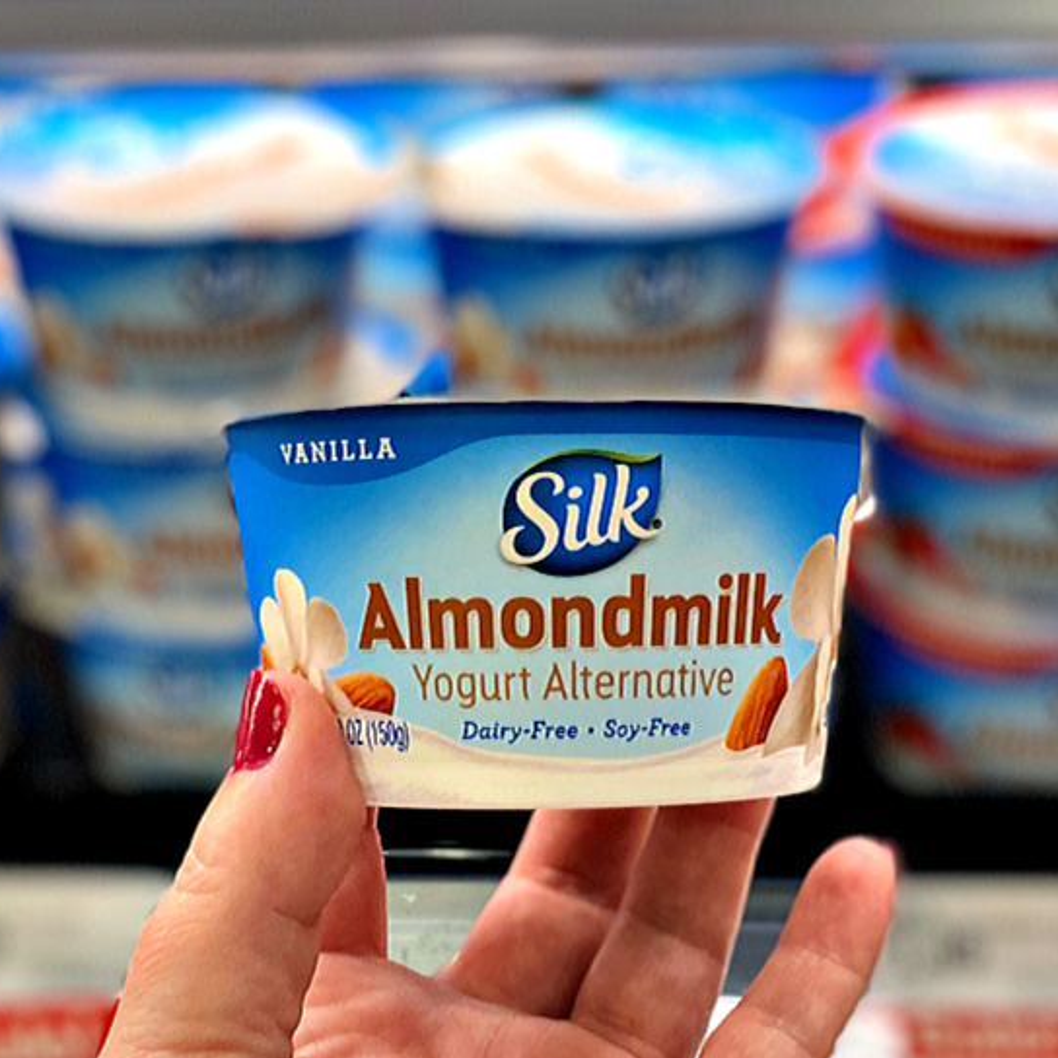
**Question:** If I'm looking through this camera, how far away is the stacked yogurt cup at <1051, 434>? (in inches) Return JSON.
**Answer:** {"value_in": 22.5}

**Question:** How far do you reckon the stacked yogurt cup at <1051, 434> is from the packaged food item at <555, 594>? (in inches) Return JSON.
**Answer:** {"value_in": 8.7}

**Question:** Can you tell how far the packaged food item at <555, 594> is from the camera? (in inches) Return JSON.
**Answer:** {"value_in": 14.9}

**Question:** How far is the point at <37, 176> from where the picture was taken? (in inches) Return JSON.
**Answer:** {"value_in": 22.9}

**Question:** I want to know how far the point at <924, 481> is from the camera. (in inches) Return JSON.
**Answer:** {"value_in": 23.2}

